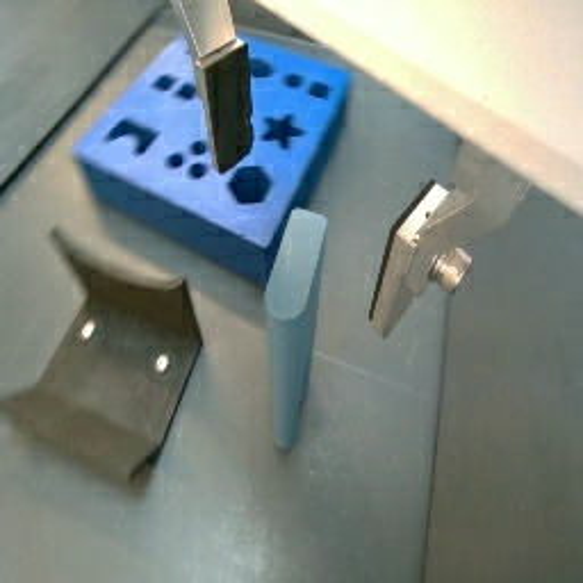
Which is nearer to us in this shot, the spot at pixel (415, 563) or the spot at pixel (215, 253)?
the spot at pixel (415, 563)
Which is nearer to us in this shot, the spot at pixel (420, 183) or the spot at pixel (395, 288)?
the spot at pixel (395, 288)
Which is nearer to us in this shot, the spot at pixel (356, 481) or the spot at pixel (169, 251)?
the spot at pixel (356, 481)
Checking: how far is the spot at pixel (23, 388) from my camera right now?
0.304 m
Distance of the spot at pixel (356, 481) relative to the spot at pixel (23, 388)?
0.286 m
